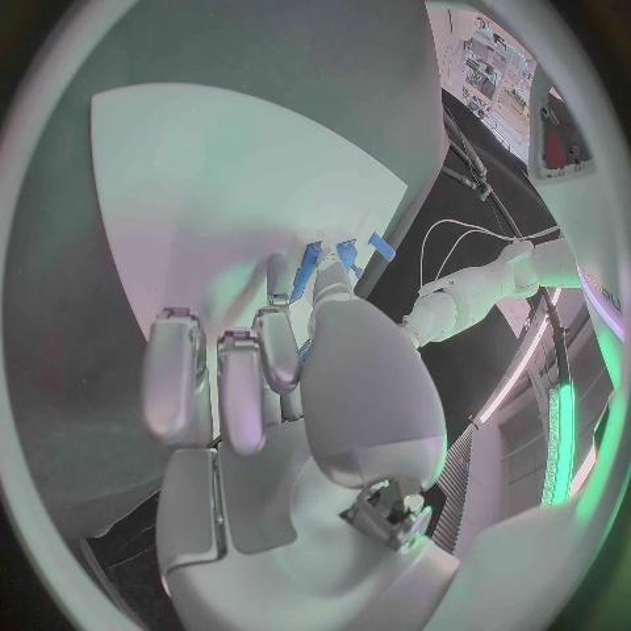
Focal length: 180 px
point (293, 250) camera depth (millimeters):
134
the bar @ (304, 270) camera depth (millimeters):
143
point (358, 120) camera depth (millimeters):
95
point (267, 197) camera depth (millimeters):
88
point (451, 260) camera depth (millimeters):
586
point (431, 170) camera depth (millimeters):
355
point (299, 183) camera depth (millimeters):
98
